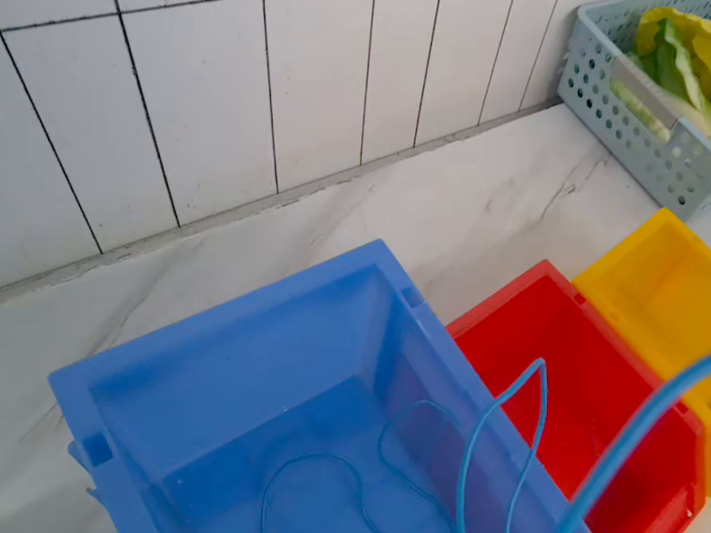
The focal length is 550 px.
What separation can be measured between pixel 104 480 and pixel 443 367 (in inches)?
5.50

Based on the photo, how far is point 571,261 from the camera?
0.45m

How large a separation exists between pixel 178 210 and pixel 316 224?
0.09m

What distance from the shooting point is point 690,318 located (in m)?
0.38

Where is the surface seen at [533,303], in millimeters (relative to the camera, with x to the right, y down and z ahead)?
(116, 22, 342)

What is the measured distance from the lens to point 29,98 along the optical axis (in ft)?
1.04

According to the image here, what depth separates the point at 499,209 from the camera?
472 mm

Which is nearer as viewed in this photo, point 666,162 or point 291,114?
point 291,114

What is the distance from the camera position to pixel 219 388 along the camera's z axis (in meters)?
0.29

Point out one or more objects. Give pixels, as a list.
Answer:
- blue bin (143,485)

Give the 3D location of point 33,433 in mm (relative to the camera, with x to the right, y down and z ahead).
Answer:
(-171, 89, 340)

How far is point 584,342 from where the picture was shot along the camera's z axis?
1.050ft

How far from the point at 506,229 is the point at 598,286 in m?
0.12

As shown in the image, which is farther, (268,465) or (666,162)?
(666,162)

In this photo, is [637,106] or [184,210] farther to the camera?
[637,106]

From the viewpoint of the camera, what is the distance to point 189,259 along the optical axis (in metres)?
0.42

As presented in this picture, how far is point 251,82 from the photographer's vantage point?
14.93 inches

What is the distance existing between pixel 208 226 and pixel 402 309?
0.21m
